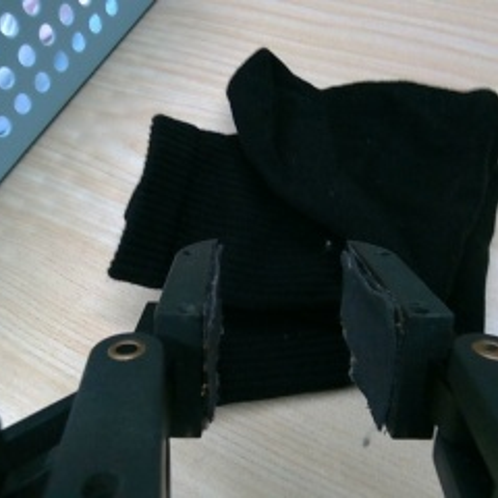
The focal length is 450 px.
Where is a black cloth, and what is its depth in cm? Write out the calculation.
Position in the image: (360, 160)
Edge pixels: (130, 205), (485, 268)
Size in the image = sqrt((485 - 130)^2 + (268 - 205)^2) = 361 px
Physical size ≈ 13.8 cm
Distance from the camera = focal length * physical size / size in the image = 450 * 13.8 / 361 = 17.2 cm
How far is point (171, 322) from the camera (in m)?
0.074
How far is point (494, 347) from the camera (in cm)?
6.9
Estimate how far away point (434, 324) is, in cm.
7.1
